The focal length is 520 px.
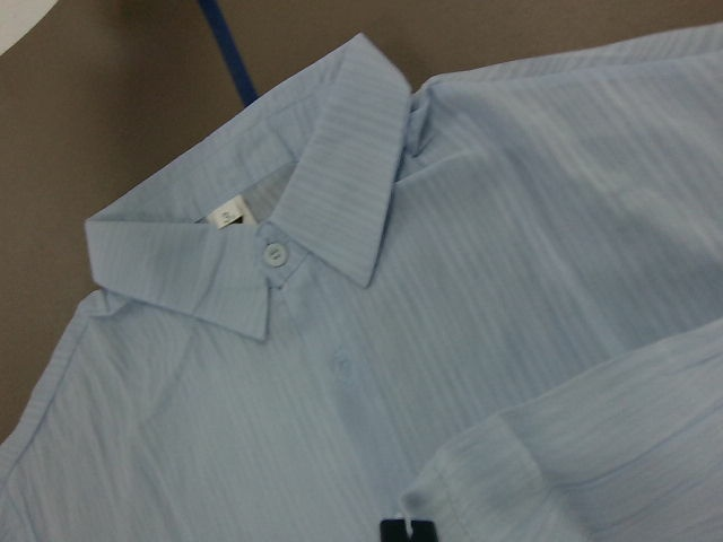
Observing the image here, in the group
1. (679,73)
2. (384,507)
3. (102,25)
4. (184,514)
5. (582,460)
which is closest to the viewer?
(582,460)

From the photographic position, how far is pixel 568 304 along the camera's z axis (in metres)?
0.230

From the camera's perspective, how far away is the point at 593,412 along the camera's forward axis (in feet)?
0.606

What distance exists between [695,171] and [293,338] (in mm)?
199

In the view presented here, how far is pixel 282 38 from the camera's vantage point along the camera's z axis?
283 mm

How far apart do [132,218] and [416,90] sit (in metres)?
0.182

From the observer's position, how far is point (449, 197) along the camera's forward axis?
9.77 inches

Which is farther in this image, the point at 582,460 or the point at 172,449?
the point at 172,449

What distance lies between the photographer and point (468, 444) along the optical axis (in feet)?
0.600

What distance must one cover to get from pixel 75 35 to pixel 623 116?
0.326 meters

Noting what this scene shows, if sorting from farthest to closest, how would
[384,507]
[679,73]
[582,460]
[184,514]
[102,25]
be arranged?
[102,25] → [184,514] → [384,507] → [679,73] → [582,460]

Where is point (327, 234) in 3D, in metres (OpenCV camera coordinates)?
(-0.018, -0.018, 0.268)

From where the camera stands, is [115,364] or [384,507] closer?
[384,507]

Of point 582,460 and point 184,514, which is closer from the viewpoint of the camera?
point 582,460

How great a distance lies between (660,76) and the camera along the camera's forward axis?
222 millimetres

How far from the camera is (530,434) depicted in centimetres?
18.5

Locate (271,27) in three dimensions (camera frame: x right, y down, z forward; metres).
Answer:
(-0.050, -0.132, 0.286)

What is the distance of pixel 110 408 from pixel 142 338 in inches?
1.92

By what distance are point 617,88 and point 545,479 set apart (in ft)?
0.542

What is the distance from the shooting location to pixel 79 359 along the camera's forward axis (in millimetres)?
323

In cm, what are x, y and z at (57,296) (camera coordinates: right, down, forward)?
(-19.4, 1.7, 33.2)

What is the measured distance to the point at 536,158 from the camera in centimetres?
23.5

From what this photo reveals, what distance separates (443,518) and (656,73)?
200 mm
